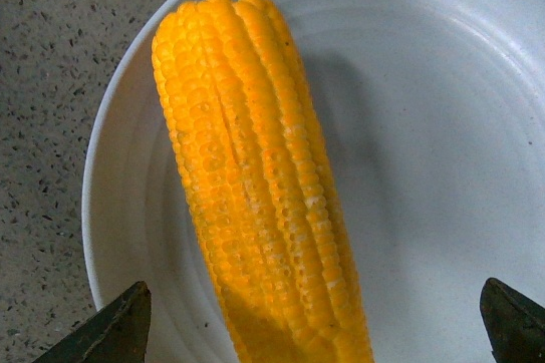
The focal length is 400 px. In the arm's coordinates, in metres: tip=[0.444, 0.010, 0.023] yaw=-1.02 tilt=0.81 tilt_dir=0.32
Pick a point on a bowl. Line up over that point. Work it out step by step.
Bowl: at (456, 78)
Going straight down, the gripper lands at: (294, 292)
Gap right in the picture ≈ 0.084 m
Gap up in the picture ≈ 0.101 m
Picture right, in the arm's axes = (cos(yaw), sin(yaw)) = (cos(-1.02), sin(-1.02)) = (0.523, -0.852)
Picture up, in the arm's axes = (-sin(yaw), cos(yaw)) = (0.852, 0.523)
Move = gap right * picture right + gap up * picture up = 0.084 * (0.523, -0.852) + 0.101 * (0.852, 0.523) = (0.130, -0.019) m
New position = tip + move = (0.444, 0.010) + (0.130, -0.019) = (0.574, -0.009) m
Length of the move = sqrt(0.130^2 + (-0.019)^2) = 0.131 m
Lined up before the move (within 0.02 m)? 0.131 >= 0.02, so no
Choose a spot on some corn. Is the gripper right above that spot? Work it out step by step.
Corn: at (246, 136)
Going straight down, the gripper lands at: (294, 292)
Gap right in the picture ≈ -0.017 m
Gap up in the picture ≈ 0.045 m
Picture right, in the arm's axes = (cos(yaw), sin(yaw)) = (cos(-1.02), sin(-1.02)) = (0.523, -0.852)
Picture up, in the arm's axes = (-sin(yaw), cos(yaw)) = (0.852, 0.523)
Move = gap right * picture right + gap up * picture up = -0.017 * (0.523, -0.852) + 0.045 * (0.852, 0.523) = (0.029, 0.038) m
New position = tip + move = (0.444, 0.010) + (0.029, 0.038) = (0.473, 0.048) m
Length of the move = sqrt(0.029^2 + 0.038^2) = 0.048 m
Lined up (within 0.02 m)? 0.048 >= 0.02, so no
